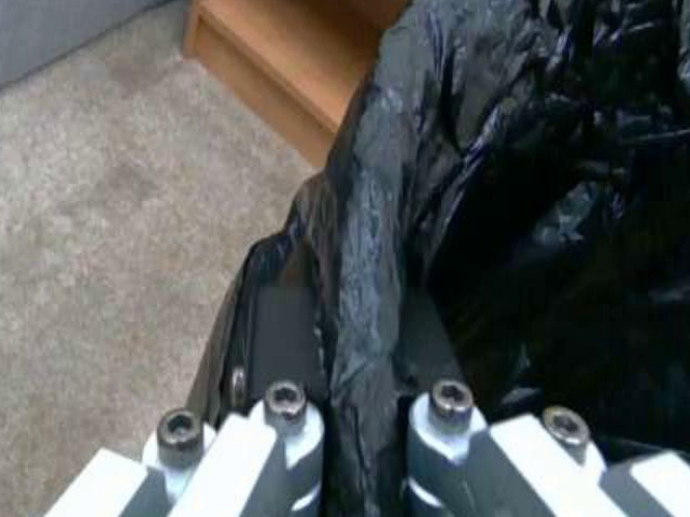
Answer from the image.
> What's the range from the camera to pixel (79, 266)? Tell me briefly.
Looking through the camera, pixel (79, 266) is about 46.8 centimetres away.
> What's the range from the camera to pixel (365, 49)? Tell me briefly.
Looking through the camera, pixel (365, 49) is about 83.6 centimetres away.
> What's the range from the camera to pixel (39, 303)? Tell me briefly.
Looking through the camera, pixel (39, 303) is about 42.9 centimetres away.
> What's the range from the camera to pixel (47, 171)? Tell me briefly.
Looking through the camera, pixel (47, 171) is about 50.7 centimetres away.
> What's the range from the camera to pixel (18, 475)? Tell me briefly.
Looking through the camera, pixel (18, 475) is about 35.2 centimetres away.
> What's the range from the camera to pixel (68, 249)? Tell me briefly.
Looking through the camera, pixel (68, 249) is about 47.1 centimetres away.
